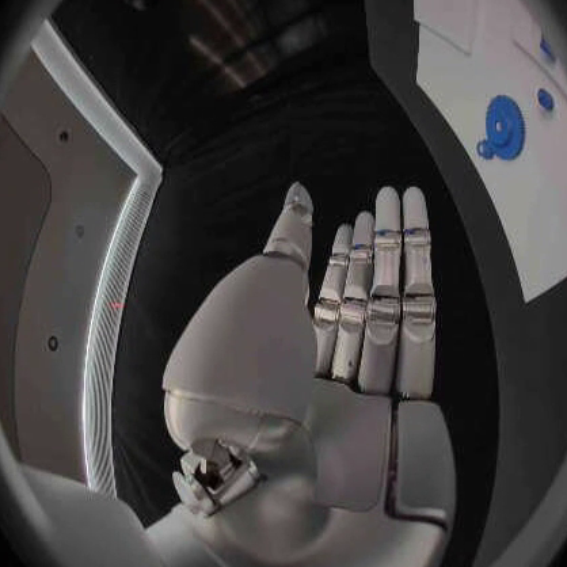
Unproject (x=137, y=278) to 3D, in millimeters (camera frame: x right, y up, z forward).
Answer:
(-1040, 14, 1105)

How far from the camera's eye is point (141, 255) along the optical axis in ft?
3.774

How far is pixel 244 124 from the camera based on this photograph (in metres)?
1.054

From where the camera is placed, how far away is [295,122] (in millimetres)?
879

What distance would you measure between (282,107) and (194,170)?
68.7 centimetres

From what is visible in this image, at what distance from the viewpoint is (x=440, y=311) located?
0.410m

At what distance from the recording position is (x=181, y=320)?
83.5 centimetres

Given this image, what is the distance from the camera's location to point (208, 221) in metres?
0.923

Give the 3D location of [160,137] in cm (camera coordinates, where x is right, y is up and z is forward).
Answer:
(-99.6, 91.1, 112.8)

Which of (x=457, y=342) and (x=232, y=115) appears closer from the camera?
(x=457, y=342)

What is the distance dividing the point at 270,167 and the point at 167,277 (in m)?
0.745

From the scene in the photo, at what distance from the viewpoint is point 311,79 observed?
907 mm

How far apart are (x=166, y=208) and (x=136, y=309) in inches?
23.78

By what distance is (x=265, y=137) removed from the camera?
0.933m

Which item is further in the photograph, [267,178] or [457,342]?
[267,178]

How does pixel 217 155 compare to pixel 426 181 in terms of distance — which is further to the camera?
pixel 217 155

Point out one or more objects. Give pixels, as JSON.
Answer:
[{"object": "blue gear", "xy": [503, 122]}]

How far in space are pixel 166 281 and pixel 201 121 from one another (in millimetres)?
948
